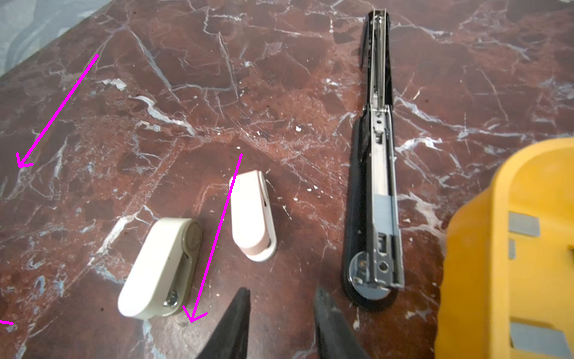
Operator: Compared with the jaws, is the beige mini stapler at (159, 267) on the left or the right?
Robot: Left.
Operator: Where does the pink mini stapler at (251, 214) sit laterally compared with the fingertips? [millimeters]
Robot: Left: 17 mm.
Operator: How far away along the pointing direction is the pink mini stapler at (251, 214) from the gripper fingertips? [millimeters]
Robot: 52 mm.
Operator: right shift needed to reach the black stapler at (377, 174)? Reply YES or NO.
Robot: YES.
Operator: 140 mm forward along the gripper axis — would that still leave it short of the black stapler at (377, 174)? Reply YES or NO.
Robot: NO.
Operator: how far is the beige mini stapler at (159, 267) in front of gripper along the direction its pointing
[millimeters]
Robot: 34 mm.
